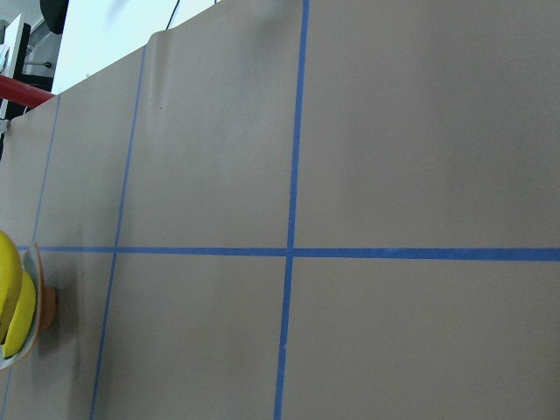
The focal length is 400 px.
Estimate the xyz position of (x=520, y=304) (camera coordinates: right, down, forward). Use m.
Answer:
(0.187, 0.075, 0.314)

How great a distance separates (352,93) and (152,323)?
0.44 m

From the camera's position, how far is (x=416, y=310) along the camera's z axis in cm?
36.4

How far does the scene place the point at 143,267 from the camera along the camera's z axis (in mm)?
657

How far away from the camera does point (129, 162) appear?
0.75m

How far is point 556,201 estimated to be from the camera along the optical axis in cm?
31.1

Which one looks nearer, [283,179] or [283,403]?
[283,403]

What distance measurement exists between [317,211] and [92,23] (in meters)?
1.18

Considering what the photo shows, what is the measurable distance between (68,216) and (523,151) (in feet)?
2.81

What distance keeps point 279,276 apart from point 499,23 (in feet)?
1.10

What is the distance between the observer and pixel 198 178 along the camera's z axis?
0.60 m

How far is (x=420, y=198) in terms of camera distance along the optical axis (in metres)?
0.38

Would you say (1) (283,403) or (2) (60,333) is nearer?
(1) (283,403)

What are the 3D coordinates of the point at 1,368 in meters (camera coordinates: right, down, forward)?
(-0.552, 0.318, 0.794)

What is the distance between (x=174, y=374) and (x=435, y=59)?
0.51 meters

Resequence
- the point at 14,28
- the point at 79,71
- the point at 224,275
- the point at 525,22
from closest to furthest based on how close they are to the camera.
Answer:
the point at 525,22
the point at 224,275
the point at 79,71
the point at 14,28

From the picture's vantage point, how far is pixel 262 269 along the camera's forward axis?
491 millimetres

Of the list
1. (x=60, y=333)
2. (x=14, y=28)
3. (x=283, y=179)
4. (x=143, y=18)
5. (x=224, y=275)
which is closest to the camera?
(x=283, y=179)

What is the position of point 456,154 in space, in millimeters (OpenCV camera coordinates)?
(160, -49, 366)

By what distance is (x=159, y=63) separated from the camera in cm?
73.2

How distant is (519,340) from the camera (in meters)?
0.31

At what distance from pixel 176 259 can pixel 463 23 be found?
47.1 cm
